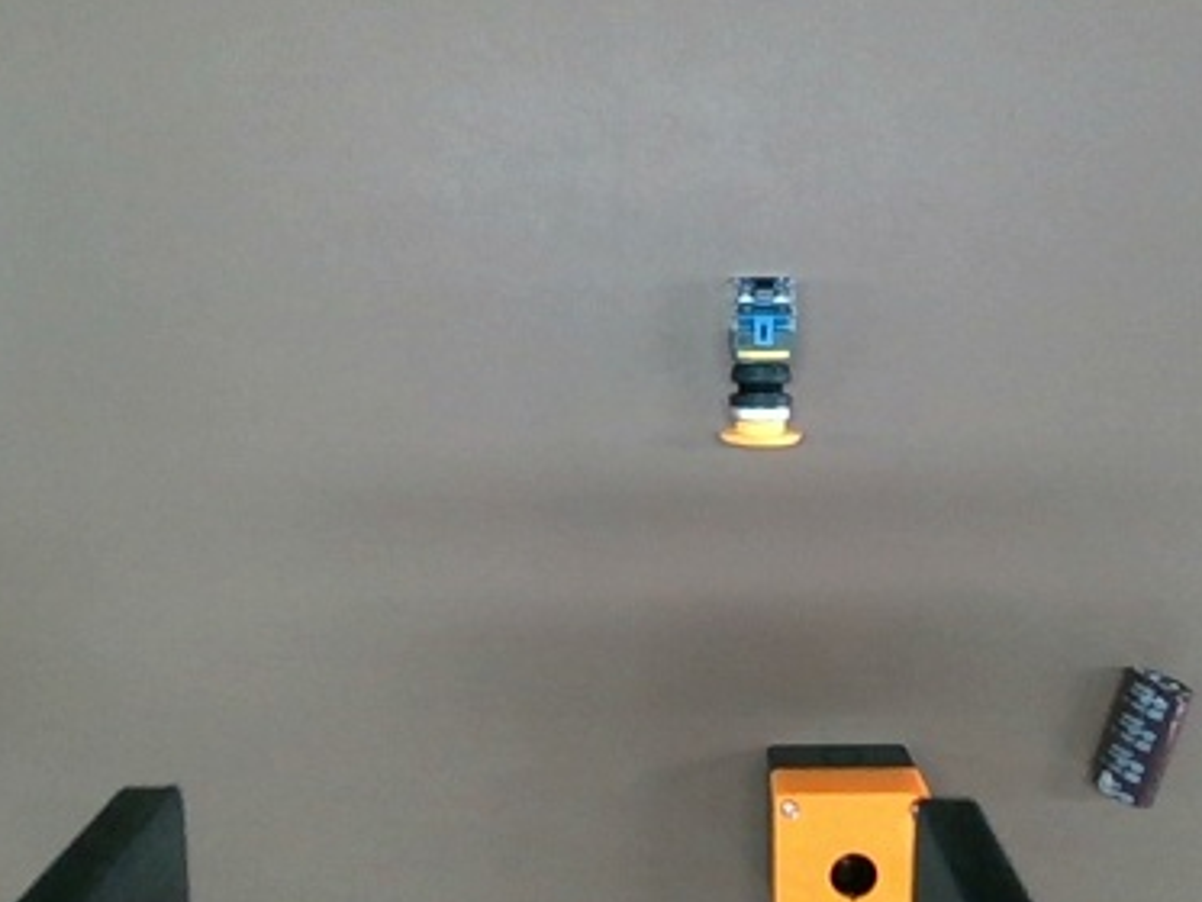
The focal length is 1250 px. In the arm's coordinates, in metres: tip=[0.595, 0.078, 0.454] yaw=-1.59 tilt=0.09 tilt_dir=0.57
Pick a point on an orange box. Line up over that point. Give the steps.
Orange box: at (852, 852)
Where the gripper would land: (657, 453)
Gap right in the image ~ 0.089 m
Gap up in the image ~ -0.178 m
Image right, in the arm's axes = (cos(yaw), sin(yaw)) = (cos(-1.59), sin(-1.59)) = (-0.019, -1.000)
Image up, in the arm's axes = (-sin(yaw), cos(yaw)) = (1.000, -0.019)
Move = gap right * image right + gap up * image up = 0.089 * (-0.019, -1.000) + (-0.178) * (1.000, -0.019) = (-0.180, -0.086) m
Target = tip + move = (0.595, 0.078) + (-0.180, -0.086) = (0.415, -0.008) m
Length of the move = sqrt((-0.180)**2 + (-0.086)**2) = 0.199 m
Lined up before the move (within 0.02 m)? 0.199 >= 0.02, so no
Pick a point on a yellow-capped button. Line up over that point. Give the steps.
Yellow-capped button: at (765, 362)
Where the gripper would land: (657, 453)
Gap right in the image ~ 0.052 m
Gap up in the image ~ 0.046 m
Image right, in the arm's axes = (cos(yaw), sin(yaw)) = (cos(-1.59), sin(-1.59)) = (-0.019, -1.000)
Image up, in the arm's axes = (-sin(yaw), cos(yaw)) = (1.000, -0.019)
Move = gap right * image right + gap up * image up = 0.052 * (-0.019, -1.000) + 0.046 * (1.000, -0.019) = (0.045, -0.053) m
Target = tip + move = (0.595, 0.078) + (0.045, -0.053) = (0.640, 0.025) m
Length of the move = sqrt(0.045**2 + (-0.053)**2) = 0.070 m
Lined up before the move (within 0.02 m)? 0.070 >= 0.02, so no
